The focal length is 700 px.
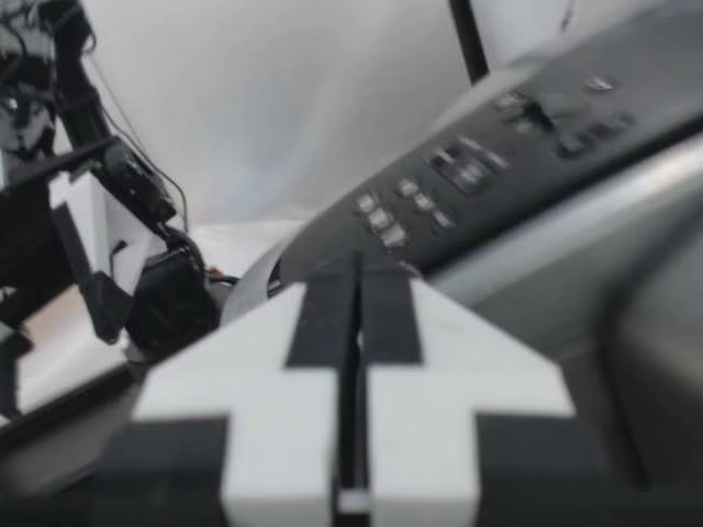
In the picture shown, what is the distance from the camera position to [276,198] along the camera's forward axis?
0.966 metres

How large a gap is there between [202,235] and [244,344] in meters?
0.976

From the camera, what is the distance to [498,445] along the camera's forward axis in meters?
0.063

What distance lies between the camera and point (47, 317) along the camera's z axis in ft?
2.977

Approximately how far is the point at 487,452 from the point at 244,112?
87.1 cm

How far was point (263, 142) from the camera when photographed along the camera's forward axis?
2.993ft

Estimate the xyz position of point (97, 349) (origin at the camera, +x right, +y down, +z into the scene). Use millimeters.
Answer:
(-320, 97, 891)

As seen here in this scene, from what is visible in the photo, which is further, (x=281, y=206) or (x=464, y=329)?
(x=281, y=206)

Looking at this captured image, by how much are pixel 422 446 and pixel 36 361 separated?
93.8cm

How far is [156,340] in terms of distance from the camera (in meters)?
0.642

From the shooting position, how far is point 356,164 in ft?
2.933

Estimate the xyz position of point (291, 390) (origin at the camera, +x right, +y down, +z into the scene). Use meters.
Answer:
(-0.006, 0.012, 0.071)

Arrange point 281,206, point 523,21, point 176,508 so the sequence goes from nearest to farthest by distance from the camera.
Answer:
point 176,508, point 523,21, point 281,206

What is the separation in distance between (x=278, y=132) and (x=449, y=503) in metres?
0.868

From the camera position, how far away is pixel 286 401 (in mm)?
69

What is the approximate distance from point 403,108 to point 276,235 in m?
0.251

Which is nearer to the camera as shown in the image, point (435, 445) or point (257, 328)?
point (435, 445)

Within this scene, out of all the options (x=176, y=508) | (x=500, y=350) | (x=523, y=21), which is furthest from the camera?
(x=523, y=21)

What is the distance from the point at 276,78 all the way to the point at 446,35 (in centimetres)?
21.5

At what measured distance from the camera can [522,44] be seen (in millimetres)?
697

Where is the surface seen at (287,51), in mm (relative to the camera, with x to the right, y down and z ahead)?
(-72, -261, 820)

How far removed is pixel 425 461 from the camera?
61mm

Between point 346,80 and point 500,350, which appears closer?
point 500,350
